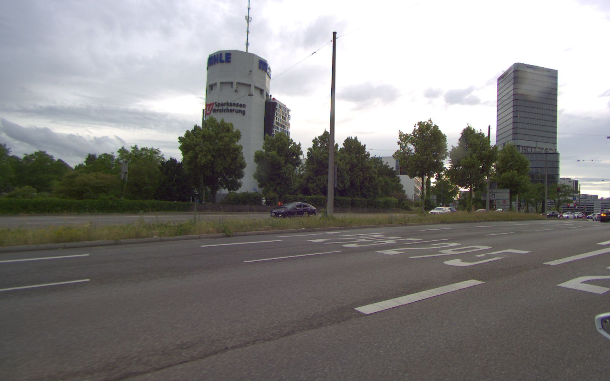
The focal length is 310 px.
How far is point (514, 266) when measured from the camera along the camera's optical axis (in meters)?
6.95

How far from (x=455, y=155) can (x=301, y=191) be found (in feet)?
83.7

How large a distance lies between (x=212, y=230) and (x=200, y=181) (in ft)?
78.0

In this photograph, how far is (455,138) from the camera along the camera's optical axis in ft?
115

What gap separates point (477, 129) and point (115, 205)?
3771 cm

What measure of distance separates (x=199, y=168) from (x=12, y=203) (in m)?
15.9

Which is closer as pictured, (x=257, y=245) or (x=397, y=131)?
(x=257, y=245)

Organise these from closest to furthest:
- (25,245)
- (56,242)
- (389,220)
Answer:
1. (25,245)
2. (56,242)
3. (389,220)

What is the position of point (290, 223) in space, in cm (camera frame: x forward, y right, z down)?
(1625, -90, 152)

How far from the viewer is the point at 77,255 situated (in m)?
8.16

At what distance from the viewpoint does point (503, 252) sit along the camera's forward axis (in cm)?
889

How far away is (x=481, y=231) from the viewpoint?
1592 cm

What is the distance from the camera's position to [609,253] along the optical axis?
8.86 metres

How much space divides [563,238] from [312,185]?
3794cm

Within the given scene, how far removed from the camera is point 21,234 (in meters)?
9.90

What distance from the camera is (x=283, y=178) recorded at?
4241 cm

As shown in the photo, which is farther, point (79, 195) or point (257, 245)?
point (79, 195)

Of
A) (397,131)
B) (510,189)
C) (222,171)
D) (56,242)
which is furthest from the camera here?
(510,189)

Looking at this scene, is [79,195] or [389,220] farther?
[79,195]

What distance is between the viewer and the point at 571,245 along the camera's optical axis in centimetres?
1047

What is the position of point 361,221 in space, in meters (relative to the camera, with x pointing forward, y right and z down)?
(20.00, 3.47, 1.78)

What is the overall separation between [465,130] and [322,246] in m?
31.1

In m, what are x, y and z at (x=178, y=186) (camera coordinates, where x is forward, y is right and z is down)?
(33.29, -13.73, -0.60)
